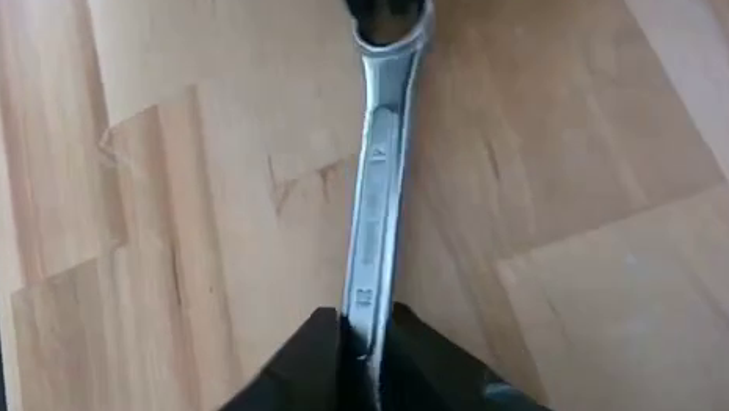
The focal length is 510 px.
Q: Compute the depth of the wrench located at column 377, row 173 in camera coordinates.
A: 3.7 inches.
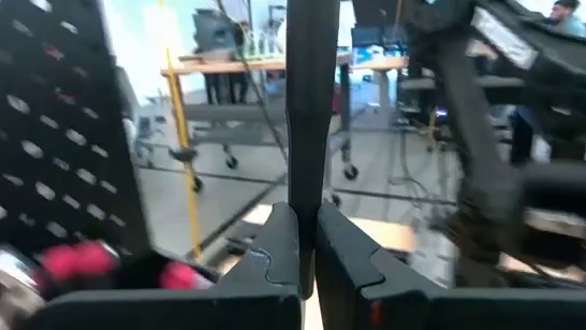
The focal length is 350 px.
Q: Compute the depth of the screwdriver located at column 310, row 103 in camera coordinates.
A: 3.4 inches.
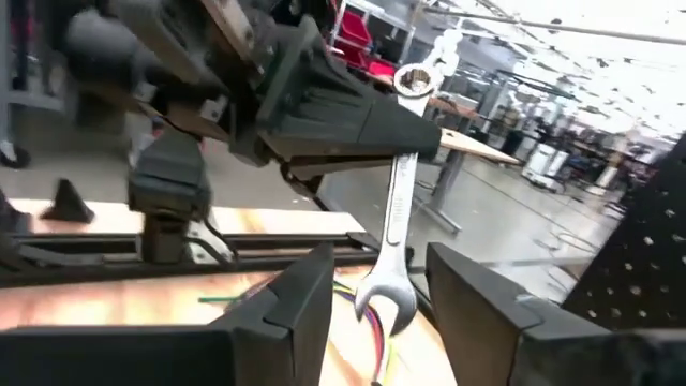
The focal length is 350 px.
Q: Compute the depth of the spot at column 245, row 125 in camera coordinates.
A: 6.8 inches.
